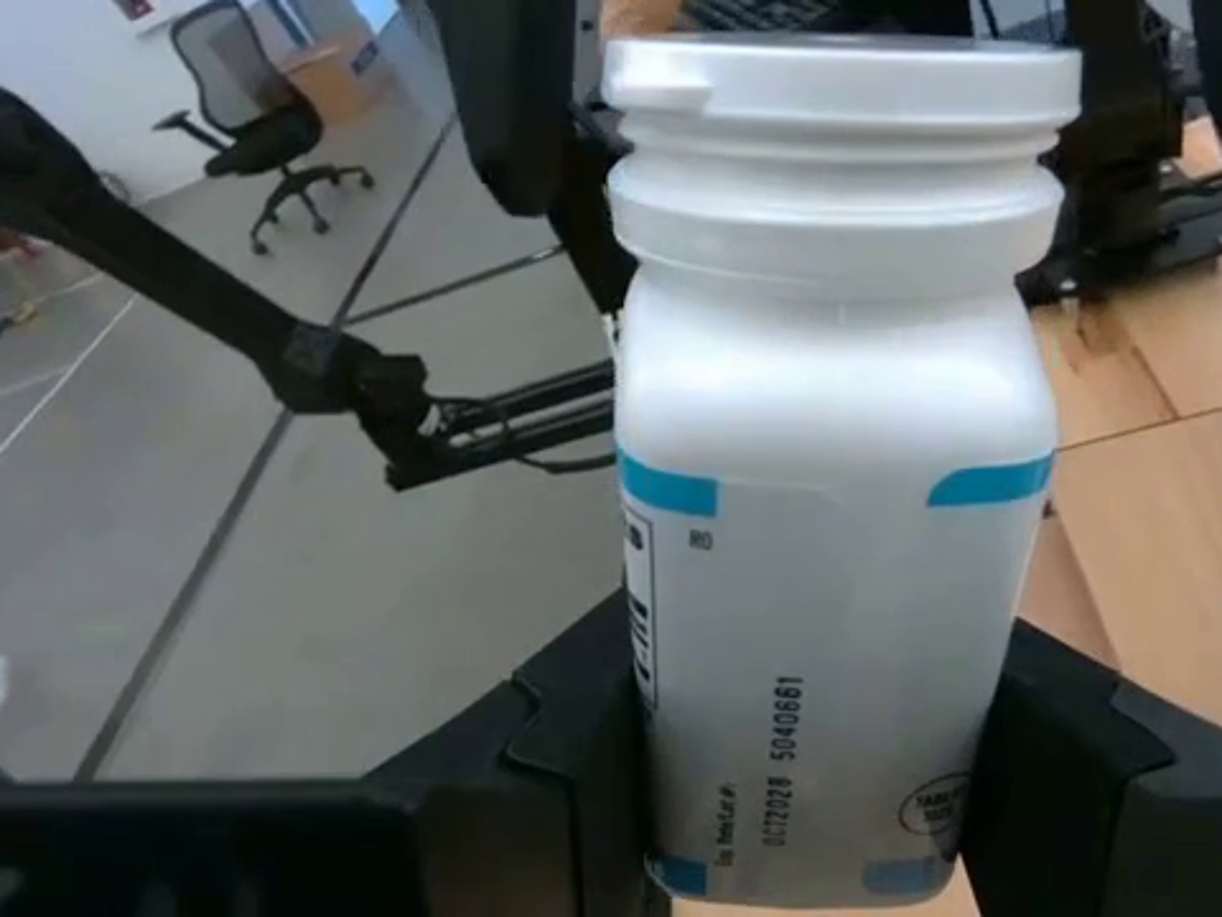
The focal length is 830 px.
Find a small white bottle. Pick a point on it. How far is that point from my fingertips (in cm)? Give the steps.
Where the fingertips would meet: at (800, 609), depth ~ 10.9 cm
Small white bottle: at (836, 194), depth ~ 5.8 cm
Ahead = object depth - fingertip depth = 5.8 - 10.9 = -5.1 cm
Right of the fingertips ~ -0.2 cm
Down from the fingertips ~ -3.8 cm
Distance = sqrt(ahead**2 + right**2 + down**2) = sqrt((-5.1)**2 + (-0.2)**2 + (-3.8)**2) = 6.4 cm
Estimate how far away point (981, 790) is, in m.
0.085
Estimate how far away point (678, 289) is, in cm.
6.4
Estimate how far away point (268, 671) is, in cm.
197.3
